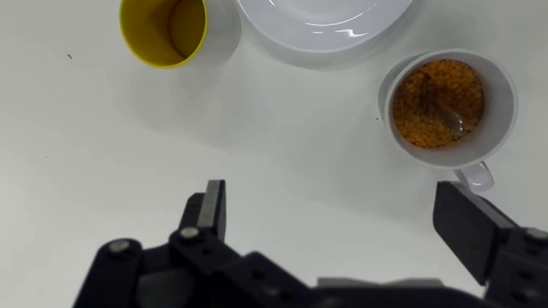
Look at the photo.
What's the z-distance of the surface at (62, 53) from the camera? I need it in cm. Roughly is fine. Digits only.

44

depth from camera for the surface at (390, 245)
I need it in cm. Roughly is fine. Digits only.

42

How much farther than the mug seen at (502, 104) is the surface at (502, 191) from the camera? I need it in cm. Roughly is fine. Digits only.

7

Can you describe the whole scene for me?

A white surface is seen from above, with a yellow-lined cup at the upper left, part of a white plate at the top, and a white mug holding something orange-brown on the right. The dark jaws of a gripper reach in from the bottom of the view.

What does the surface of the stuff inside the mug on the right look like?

It looks speckled and grainy, in orange-brown tones with darker flecks.

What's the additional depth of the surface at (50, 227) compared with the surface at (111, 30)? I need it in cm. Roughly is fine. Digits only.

8

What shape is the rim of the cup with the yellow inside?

Its rim is round.

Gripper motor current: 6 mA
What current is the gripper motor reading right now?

The gripper motor current reads 6 mA.

